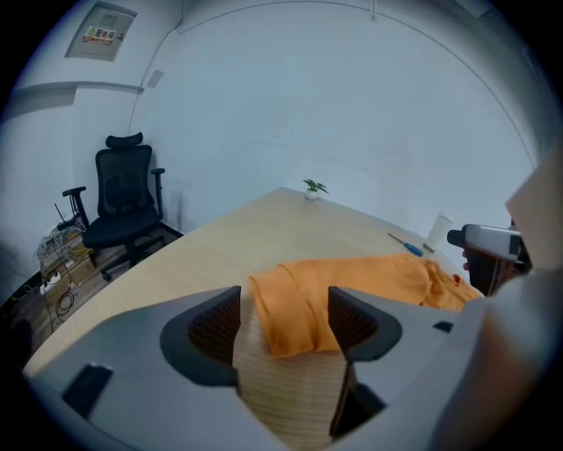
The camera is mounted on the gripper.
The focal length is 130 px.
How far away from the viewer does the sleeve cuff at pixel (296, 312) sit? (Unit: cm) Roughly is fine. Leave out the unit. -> 13
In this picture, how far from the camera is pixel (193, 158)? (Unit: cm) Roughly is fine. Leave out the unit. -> 79
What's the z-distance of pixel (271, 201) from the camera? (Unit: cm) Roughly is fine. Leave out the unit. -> 45
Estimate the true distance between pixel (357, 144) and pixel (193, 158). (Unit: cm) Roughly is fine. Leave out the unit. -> 105
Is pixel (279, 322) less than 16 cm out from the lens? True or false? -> True
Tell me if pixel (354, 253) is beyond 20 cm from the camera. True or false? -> True
